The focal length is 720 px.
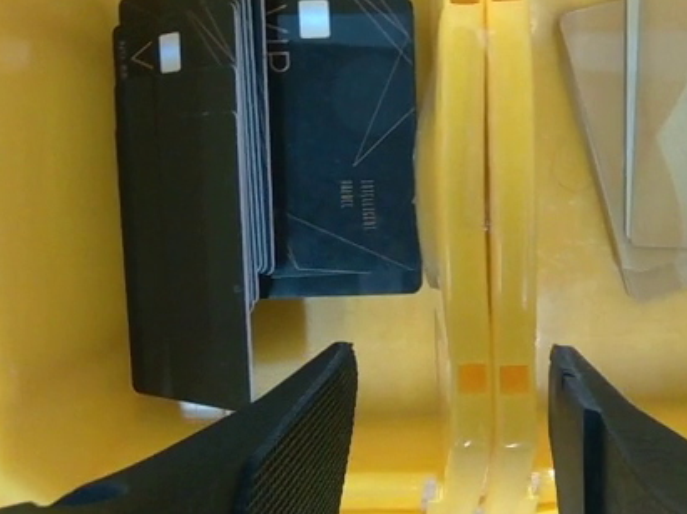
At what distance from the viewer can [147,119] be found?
23.1cm

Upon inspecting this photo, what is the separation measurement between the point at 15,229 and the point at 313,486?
10.9 cm

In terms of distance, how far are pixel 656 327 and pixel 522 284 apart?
9.9 cm

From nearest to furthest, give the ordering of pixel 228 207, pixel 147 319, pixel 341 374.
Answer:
pixel 341 374 → pixel 228 207 → pixel 147 319

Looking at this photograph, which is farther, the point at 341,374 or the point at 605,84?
the point at 605,84

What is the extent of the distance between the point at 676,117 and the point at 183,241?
0.16 meters

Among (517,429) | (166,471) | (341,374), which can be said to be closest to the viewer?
(166,471)

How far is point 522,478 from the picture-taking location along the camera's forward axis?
0.554ft

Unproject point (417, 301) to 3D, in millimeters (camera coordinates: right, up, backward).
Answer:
(25, -15, -240)

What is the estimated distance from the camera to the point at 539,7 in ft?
0.75

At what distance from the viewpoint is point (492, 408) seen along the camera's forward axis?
16.4cm

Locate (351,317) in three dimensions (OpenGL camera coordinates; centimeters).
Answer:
(0.4, -2.0, -24.4)

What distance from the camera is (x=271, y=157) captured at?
0.22m

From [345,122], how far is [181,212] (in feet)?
0.18

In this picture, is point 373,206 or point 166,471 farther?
point 373,206

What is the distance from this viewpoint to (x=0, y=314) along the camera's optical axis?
178 mm

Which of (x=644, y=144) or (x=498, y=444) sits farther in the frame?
(x=644, y=144)

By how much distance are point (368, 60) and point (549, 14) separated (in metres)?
0.07

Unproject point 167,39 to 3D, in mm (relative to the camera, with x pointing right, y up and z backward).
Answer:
(-50, 64, -223)

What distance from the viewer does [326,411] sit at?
12.3cm

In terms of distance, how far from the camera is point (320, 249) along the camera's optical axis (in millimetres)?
218

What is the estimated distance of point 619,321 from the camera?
0.766ft

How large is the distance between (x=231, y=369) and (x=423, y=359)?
6.4 centimetres
